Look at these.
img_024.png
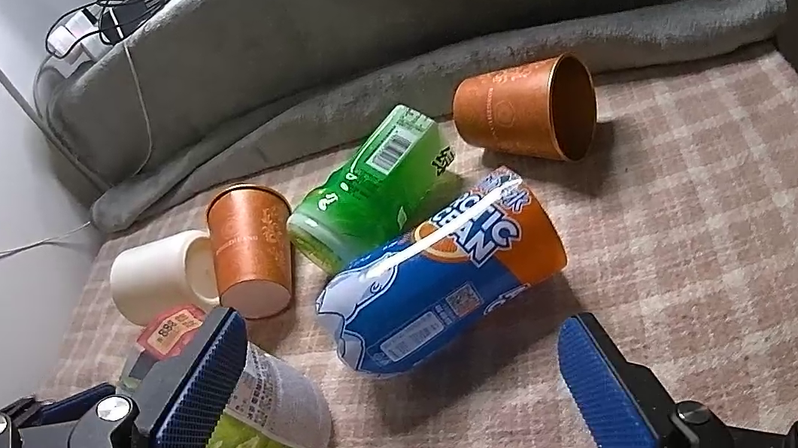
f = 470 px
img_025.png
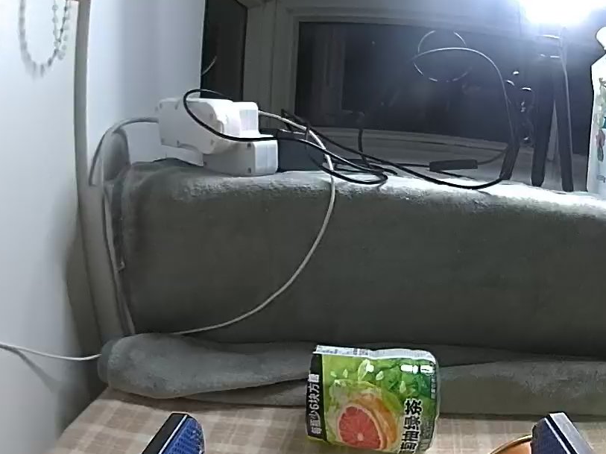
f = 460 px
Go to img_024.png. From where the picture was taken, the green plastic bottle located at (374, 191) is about 295 millimetres away.
